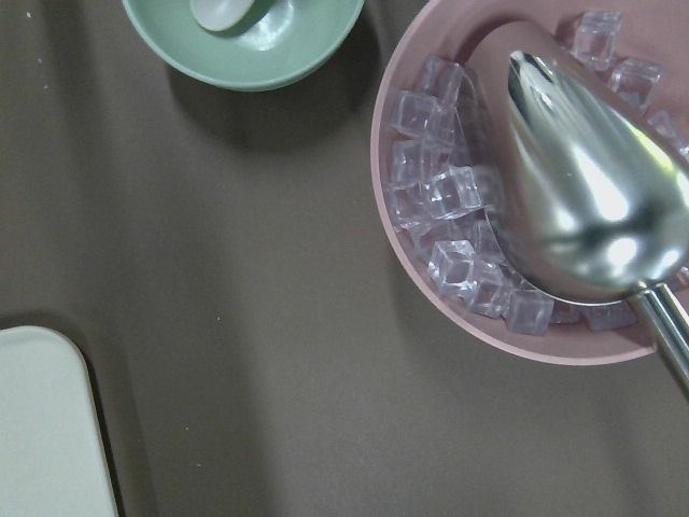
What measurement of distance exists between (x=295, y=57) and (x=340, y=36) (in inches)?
1.89

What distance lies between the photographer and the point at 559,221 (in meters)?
0.24

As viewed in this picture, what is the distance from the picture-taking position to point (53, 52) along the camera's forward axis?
0.32 meters

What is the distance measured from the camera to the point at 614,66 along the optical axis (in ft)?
0.91

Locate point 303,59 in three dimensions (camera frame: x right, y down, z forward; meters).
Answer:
(-0.025, -0.117, 0.296)

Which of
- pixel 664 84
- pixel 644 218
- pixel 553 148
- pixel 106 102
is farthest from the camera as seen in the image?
pixel 106 102

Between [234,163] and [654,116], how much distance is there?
0.24 meters

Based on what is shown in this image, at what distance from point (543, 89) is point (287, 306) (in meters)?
0.19

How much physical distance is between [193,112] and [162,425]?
20.5cm

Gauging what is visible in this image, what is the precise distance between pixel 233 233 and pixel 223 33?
4.90 inches

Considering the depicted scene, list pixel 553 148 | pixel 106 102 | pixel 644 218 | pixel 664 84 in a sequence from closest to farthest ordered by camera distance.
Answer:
pixel 644 218
pixel 553 148
pixel 664 84
pixel 106 102

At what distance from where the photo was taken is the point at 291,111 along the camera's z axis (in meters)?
0.32

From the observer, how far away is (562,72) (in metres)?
0.25

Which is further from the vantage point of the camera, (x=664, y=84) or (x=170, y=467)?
(x=170, y=467)

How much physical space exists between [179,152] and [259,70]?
74 mm

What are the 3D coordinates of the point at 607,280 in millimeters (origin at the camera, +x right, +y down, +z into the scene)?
(121, 11, 230)

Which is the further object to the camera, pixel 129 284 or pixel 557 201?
pixel 129 284

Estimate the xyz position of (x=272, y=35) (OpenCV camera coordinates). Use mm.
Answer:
(-46, -140, 314)

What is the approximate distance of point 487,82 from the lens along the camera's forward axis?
260 millimetres

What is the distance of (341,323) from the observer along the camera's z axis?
326 millimetres

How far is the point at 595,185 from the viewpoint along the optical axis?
0.757 feet

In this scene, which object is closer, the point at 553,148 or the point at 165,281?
the point at 553,148

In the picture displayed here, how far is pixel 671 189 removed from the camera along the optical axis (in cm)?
22.0
